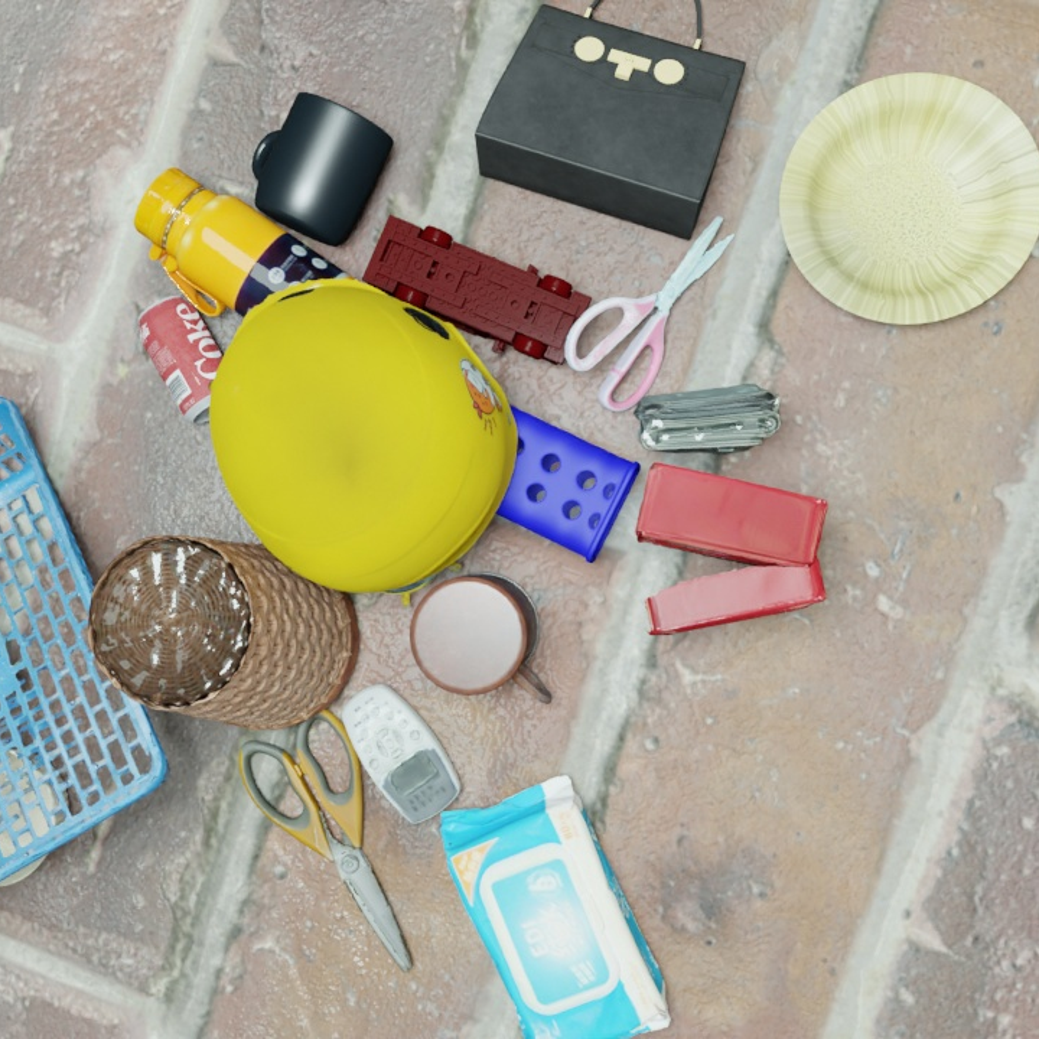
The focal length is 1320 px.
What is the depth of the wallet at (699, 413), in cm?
97.0
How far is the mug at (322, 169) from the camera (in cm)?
106.0
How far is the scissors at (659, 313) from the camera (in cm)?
100.9
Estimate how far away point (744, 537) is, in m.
0.89
